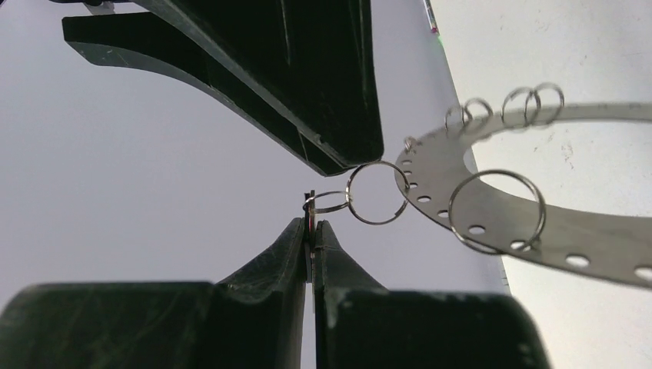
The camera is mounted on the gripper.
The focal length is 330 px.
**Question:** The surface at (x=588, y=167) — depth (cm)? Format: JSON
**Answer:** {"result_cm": 41.8}

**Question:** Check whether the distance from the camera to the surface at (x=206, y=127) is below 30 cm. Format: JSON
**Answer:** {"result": false}

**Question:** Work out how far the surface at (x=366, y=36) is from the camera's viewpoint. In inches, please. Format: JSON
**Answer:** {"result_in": 3.8}

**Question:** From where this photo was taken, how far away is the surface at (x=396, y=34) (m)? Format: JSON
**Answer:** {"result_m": 0.776}

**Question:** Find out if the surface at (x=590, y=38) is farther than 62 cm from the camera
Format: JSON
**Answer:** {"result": false}

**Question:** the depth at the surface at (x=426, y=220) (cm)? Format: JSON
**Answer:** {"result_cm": 66.1}

